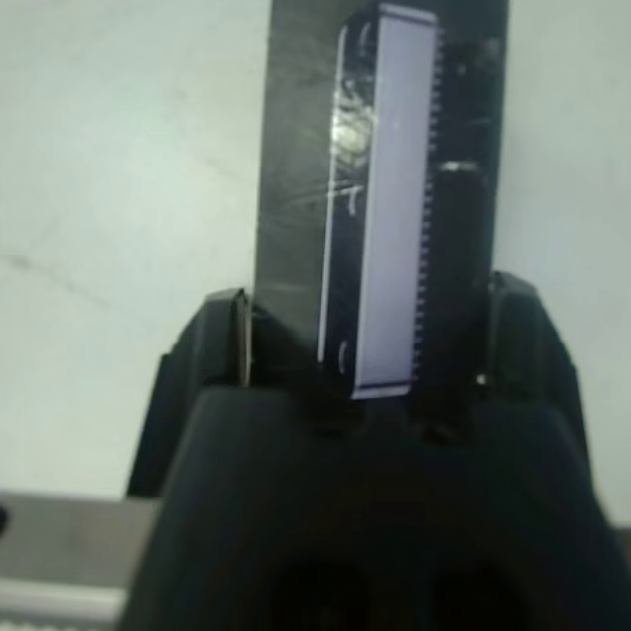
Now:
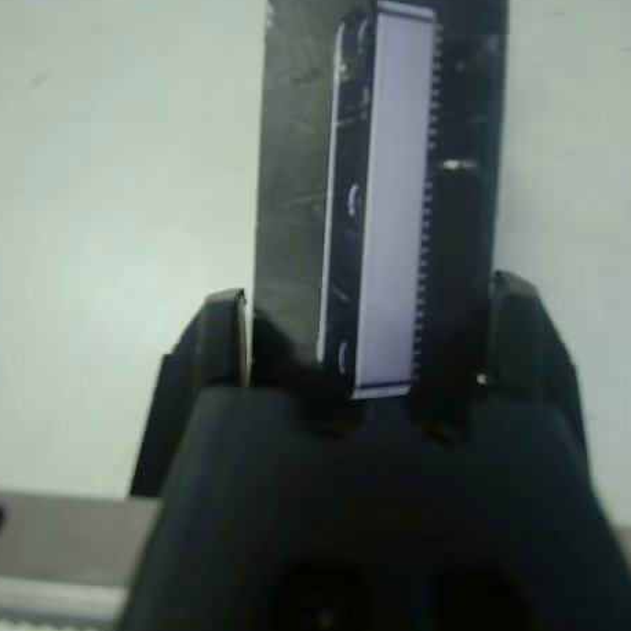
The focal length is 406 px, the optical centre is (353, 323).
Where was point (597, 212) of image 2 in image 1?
out of view
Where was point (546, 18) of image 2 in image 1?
out of view
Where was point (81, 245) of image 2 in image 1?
out of view
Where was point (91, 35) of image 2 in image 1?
out of view
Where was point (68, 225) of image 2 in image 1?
out of view
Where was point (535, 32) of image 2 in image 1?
out of view
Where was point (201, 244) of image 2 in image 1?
out of view
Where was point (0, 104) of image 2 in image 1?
out of view
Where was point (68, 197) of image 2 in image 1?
out of view
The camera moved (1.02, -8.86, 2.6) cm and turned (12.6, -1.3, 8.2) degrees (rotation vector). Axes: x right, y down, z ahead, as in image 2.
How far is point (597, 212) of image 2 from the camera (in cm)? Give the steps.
Match in image 1: out of view, so can't triangulate
Estimated depth ≈ 14.9 cm
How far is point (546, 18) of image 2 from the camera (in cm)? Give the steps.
Match in image 1: out of view, so can't triangulate
Estimated depth ≈ 17.7 cm
